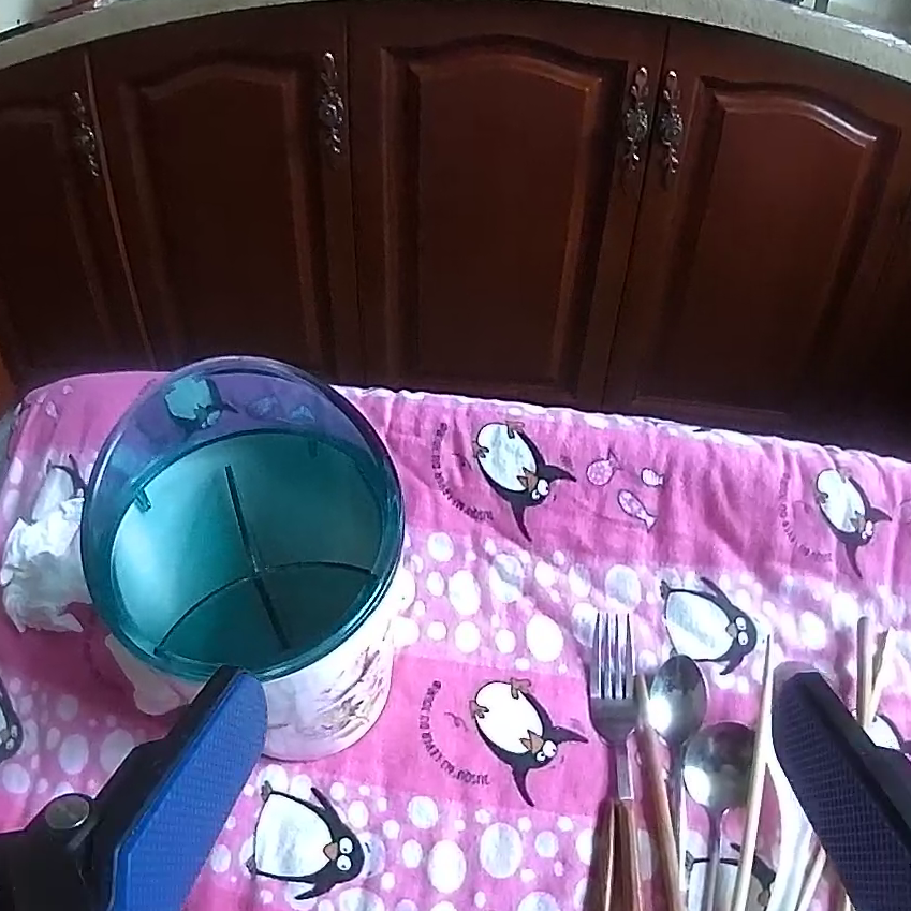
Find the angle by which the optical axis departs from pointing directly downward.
46 degrees
